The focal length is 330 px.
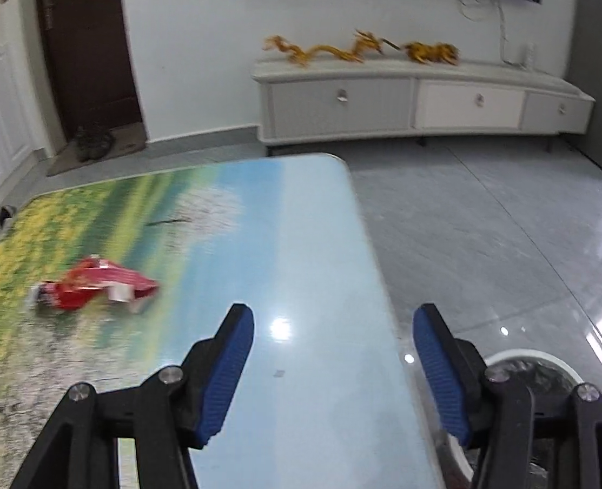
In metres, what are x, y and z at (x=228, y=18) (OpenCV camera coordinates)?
(-0.339, -0.960, 1.165)

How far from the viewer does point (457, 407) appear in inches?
2.67

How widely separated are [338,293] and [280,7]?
1.363 meters

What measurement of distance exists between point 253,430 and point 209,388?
14.9 centimetres

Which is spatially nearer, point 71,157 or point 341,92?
point 341,92

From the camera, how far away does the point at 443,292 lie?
32.97 inches

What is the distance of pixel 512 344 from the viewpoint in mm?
686

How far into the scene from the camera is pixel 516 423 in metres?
0.053

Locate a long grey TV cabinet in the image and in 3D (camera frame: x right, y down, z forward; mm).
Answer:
(420, 107), at (492, -571, 1237)

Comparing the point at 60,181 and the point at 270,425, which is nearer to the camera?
the point at 270,425

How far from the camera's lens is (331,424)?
20.3cm

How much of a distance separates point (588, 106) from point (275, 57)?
5.645 ft

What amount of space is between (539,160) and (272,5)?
1.513 m

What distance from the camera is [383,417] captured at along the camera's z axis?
0.202 metres

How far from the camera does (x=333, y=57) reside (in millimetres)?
1252

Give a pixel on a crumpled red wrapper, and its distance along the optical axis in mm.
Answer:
[93, 285], 277 mm

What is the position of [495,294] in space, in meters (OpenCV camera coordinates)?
(0.538, 0.149, 0.809)

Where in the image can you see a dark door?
(79, 20)

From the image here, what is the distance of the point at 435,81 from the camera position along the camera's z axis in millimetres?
1160

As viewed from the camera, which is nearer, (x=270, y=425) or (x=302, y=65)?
(x=270, y=425)
